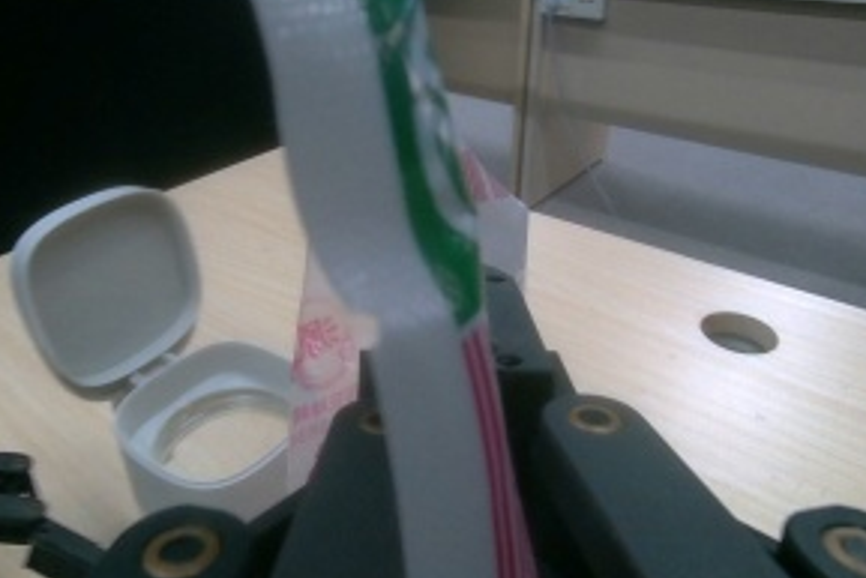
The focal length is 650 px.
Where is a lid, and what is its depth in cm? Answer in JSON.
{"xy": [106, 277], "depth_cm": 26.0}
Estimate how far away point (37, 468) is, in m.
0.37
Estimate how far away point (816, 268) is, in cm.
183.2
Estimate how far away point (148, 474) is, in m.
0.24
